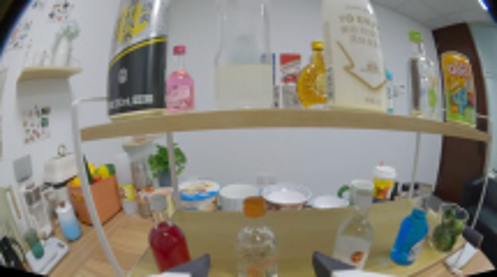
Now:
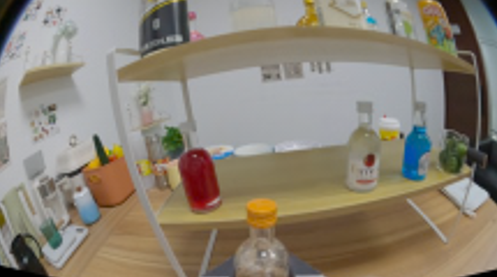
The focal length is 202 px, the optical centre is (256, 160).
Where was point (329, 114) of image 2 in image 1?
[323, 148]
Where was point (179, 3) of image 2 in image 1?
[155, 46]
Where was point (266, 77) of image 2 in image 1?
hidden
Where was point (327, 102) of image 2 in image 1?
[322, 137]
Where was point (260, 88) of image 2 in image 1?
hidden
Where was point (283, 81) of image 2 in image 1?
hidden
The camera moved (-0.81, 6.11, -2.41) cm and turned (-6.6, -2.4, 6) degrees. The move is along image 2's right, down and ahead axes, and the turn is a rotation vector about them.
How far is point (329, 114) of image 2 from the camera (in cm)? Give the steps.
Match in image 1: (323, 148)
Lens distortion: small
With the camera's turn undone = (323, 148) rotated by (6.6, 2.4, -6) degrees = (331, 116)
Disparity in x = 331 - 329 = 2 px, too small to triangulate
Depth ~ 196.4 cm
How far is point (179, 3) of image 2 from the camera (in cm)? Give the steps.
Match in image 1: (155, 46)
Lens distortion: too large to triangulate
Depth ~ 14.2 cm
